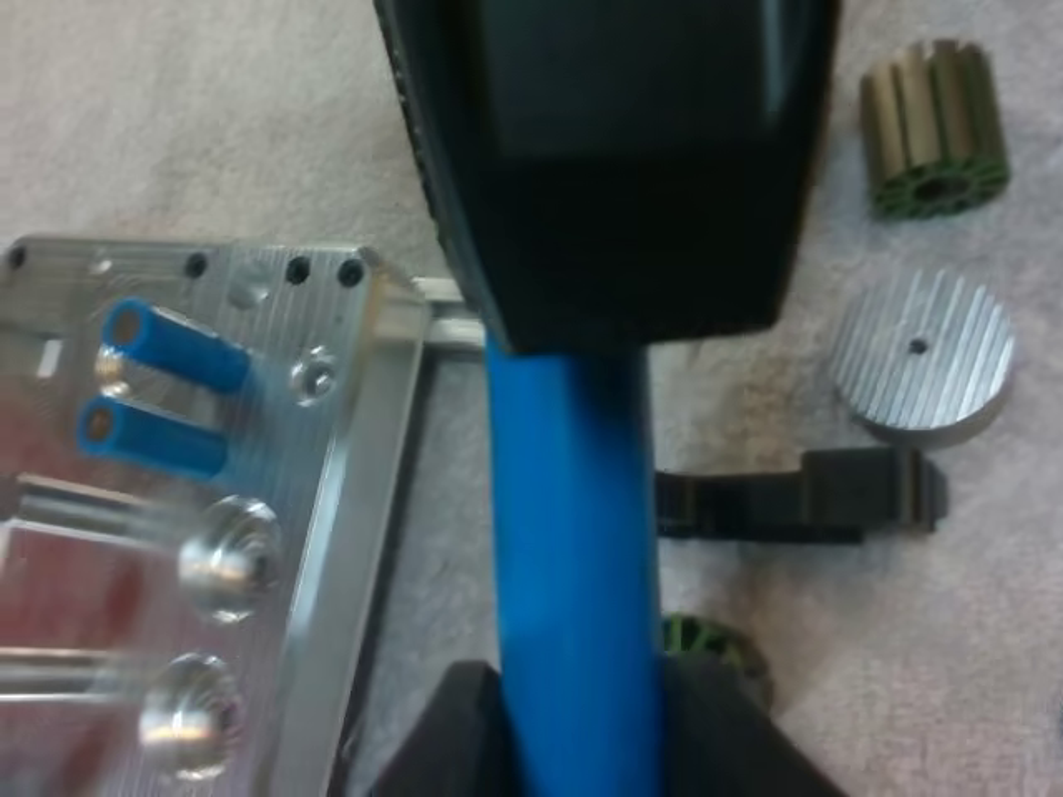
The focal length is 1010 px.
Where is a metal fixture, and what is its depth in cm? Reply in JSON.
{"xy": [924, 347], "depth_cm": 28.9}
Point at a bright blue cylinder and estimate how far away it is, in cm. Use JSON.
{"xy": [117, 430], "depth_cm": 29.4}
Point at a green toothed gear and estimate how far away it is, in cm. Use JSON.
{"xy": [935, 150], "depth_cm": 29.0}
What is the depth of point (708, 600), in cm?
31.7
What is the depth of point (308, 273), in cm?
34.0
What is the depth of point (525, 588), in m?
0.081
